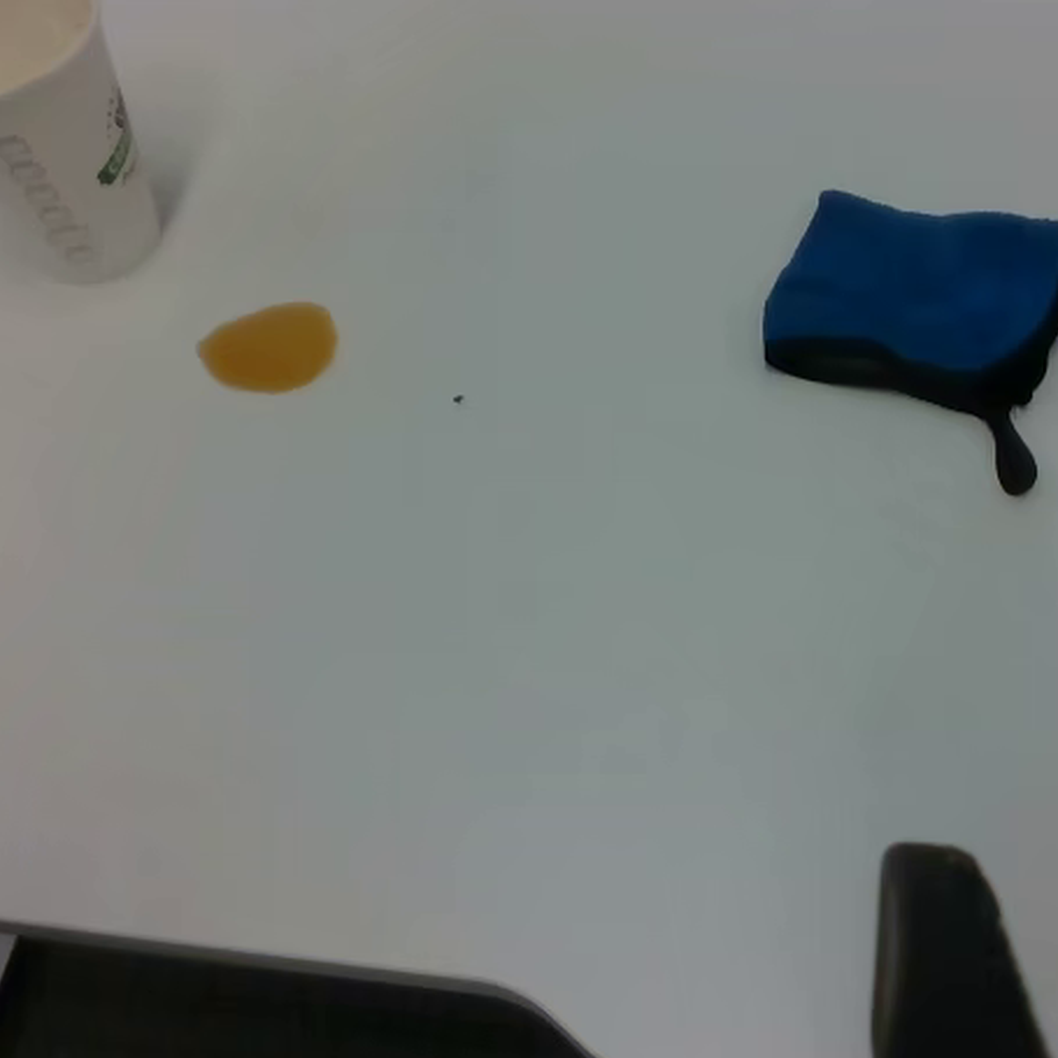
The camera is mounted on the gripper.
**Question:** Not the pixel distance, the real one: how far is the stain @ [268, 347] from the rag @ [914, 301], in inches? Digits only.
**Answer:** 11.1

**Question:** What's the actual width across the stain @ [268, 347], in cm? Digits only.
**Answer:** 5.7

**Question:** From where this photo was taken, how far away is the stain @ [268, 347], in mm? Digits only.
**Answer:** 625

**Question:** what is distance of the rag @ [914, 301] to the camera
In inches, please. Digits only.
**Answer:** 23.5

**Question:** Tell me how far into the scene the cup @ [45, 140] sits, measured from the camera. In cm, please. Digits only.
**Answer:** 56.2

